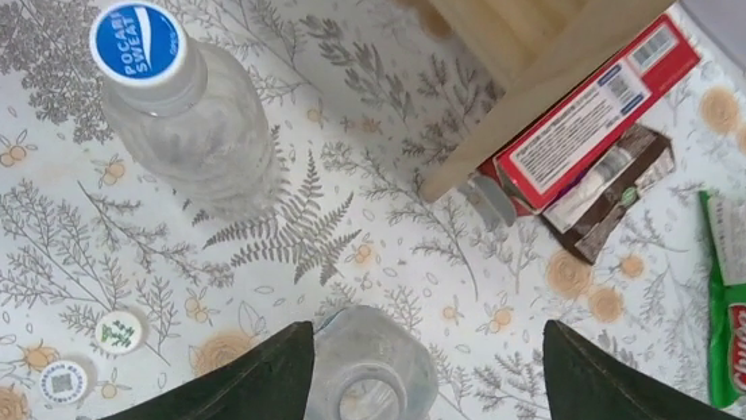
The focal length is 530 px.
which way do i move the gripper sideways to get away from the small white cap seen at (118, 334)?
right

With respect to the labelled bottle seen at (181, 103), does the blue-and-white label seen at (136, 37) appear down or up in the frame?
up

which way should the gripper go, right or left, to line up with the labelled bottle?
left

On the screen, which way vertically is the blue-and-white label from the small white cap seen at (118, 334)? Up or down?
up

